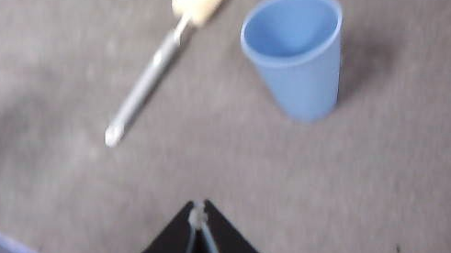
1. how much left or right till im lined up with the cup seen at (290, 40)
8.7 centimeters to the right
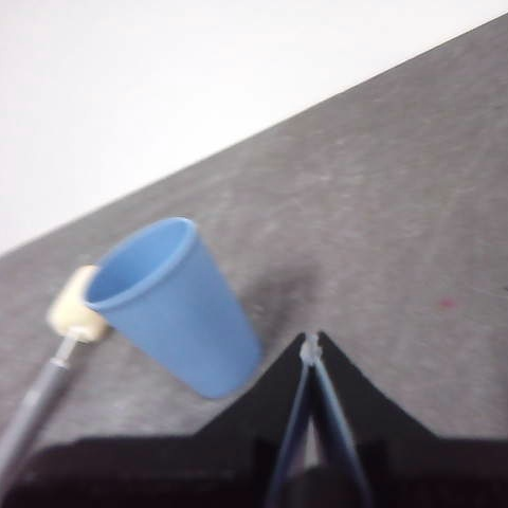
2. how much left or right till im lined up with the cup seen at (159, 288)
8.5 centimeters to the left
